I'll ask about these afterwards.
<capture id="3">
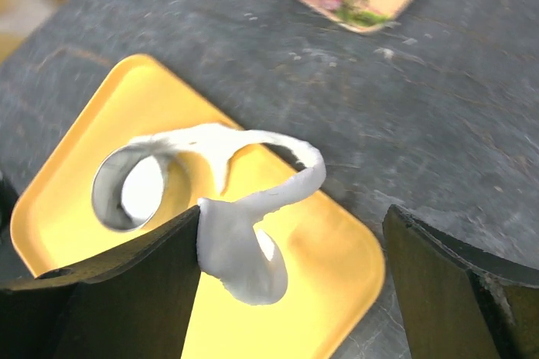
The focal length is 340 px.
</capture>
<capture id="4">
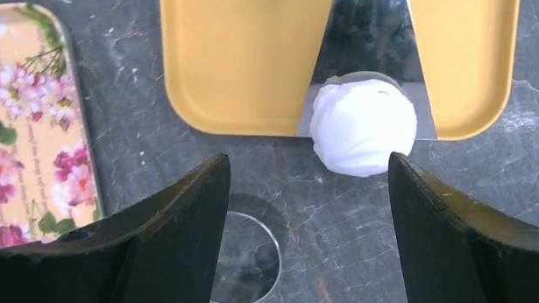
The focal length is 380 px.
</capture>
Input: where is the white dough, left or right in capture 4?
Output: Right.
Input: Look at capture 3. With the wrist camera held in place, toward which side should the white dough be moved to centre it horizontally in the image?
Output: Right.
